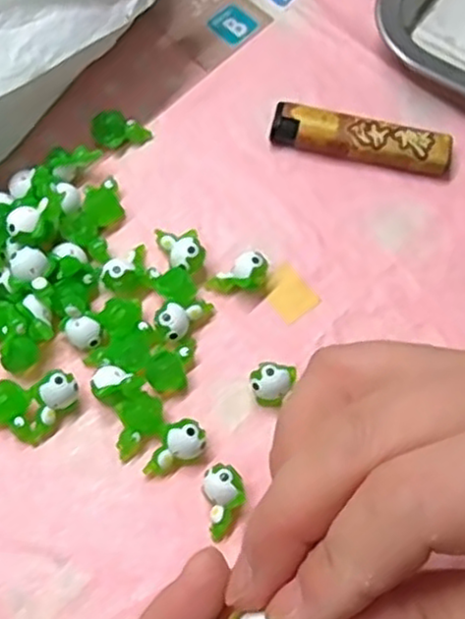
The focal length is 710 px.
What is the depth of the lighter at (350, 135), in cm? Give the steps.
Edge pixels: (271, 122), (452, 159)
Real span ≈ 8.4 cm
Span in the image = sqrt((452 - 271)^2 + (159 - 122)^2) = 185 px
Depth = focal length * real span / span in the image = 710 * 8.4 / 185 = 32.2 cm
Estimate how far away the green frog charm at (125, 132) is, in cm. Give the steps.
Edge pixels: (90, 133), (152, 133)
Real span ≈ 2.8 cm
Span in the image = 152 - 90 = 62 px
Depth = focal length * real span / span in the image = 710 * 2.8 / 62 = 32.1 cm
